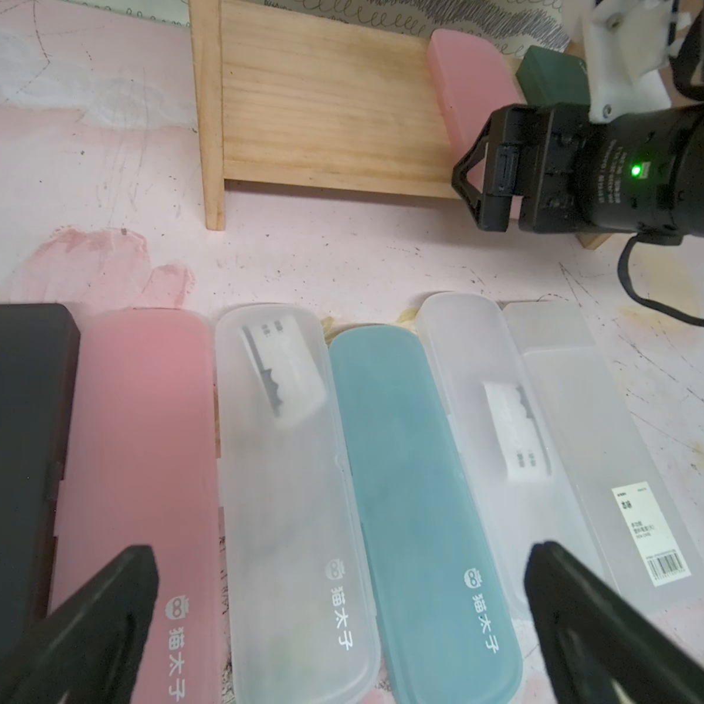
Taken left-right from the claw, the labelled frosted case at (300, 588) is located 2.2 cm left.
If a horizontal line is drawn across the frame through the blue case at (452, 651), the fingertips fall above it.
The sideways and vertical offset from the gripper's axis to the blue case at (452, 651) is 5.9 cm right and 14.6 cm down.
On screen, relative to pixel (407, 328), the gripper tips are lower.
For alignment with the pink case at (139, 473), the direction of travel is left.
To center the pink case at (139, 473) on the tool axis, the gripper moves 10.9 cm left and 6.8 cm down.
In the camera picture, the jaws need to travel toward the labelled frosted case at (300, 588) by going down.
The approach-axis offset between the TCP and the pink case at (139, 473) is 9.9 cm.
